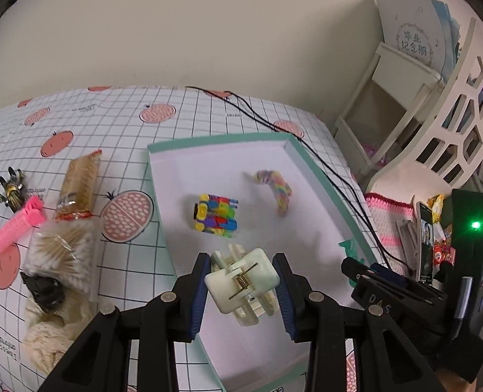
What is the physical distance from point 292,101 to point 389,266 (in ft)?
1.497

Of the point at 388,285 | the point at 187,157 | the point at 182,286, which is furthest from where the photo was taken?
the point at 187,157

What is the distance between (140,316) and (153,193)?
181 mm

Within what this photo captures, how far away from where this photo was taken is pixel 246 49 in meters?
0.381

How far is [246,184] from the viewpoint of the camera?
0.885ft

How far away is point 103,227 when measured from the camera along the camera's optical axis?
7.17 inches

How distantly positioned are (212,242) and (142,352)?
0.540 feet

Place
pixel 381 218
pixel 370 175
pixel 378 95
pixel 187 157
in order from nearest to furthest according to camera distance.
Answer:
pixel 187 157, pixel 381 218, pixel 370 175, pixel 378 95

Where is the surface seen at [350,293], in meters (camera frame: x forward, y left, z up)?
(0.210, -0.139, -0.121)

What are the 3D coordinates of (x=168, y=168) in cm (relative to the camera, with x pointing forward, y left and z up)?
(25.2, 9.4, 3.6)

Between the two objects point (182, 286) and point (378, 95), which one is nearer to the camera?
point (182, 286)

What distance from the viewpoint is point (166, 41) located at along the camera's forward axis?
34.0 centimetres

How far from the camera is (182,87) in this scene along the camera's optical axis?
1.311 feet

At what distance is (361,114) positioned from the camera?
0.514 m

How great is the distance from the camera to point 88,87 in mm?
335

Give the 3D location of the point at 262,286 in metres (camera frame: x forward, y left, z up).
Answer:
(0.097, -0.011, -0.046)

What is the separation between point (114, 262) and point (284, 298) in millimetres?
170

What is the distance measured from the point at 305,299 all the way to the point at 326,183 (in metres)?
0.236

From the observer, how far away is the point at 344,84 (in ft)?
1.481

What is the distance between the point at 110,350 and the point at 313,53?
0.573m

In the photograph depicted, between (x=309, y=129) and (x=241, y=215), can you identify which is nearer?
(x=241, y=215)

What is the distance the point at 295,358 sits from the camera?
0.152 metres

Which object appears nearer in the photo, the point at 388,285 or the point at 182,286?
the point at 182,286
